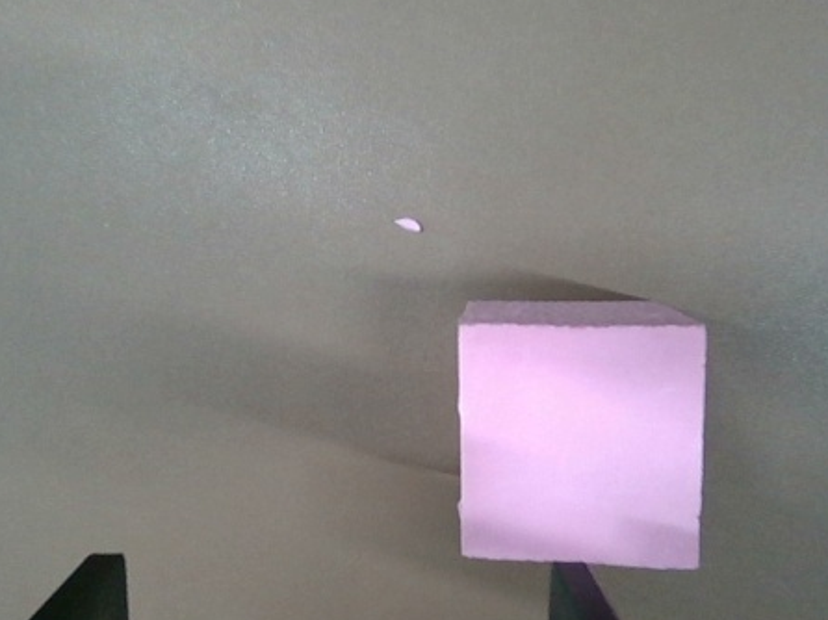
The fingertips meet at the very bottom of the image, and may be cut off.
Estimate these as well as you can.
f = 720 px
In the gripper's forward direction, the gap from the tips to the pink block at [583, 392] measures 1.7 cm.
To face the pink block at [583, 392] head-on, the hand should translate 5.9 cm to the right and 4.4 cm up.
